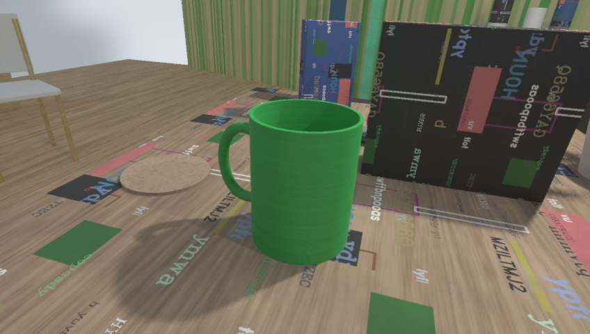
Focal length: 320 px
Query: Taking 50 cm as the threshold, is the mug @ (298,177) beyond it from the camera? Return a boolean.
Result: false
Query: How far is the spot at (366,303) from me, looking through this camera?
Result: 23.0 cm
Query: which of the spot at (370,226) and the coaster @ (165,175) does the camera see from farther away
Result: the coaster @ (165,175)
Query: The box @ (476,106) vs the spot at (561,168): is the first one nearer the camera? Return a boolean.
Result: true
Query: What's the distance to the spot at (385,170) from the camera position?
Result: 40.3 cm
